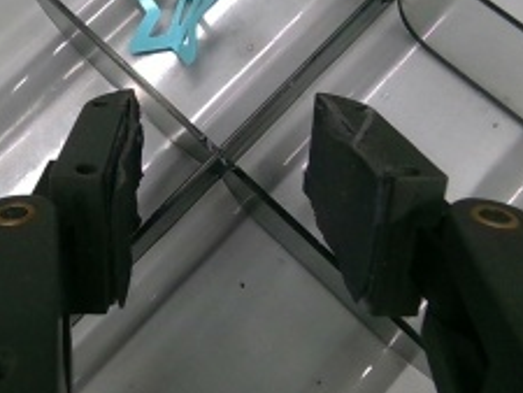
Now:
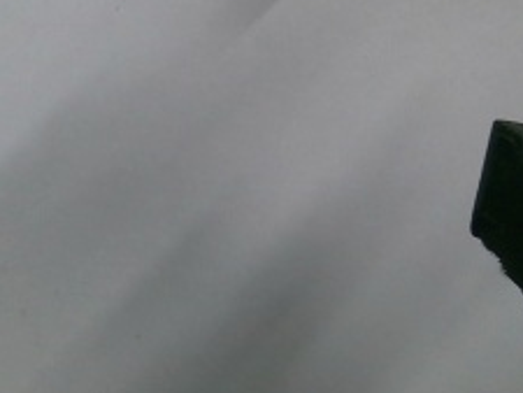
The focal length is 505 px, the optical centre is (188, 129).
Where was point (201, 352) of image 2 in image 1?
out of view
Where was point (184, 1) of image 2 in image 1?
out of view
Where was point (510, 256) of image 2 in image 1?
on the gripper
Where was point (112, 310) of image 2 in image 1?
out of view
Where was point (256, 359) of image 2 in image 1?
out of view
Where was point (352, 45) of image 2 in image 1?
out of view
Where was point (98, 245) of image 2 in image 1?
out of view
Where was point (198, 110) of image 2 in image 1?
out of view
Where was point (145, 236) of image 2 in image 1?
out of view
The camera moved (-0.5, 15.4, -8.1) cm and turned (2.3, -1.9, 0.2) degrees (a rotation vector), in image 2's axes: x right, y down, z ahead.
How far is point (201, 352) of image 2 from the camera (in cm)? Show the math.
Same point in image 1: out of view, so can't triangulate
Depth ≈ 13.0 cm
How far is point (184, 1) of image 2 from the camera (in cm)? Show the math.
Same point in image 1: out of view, so can't triangulate
Depth ≈ 16.7 cm
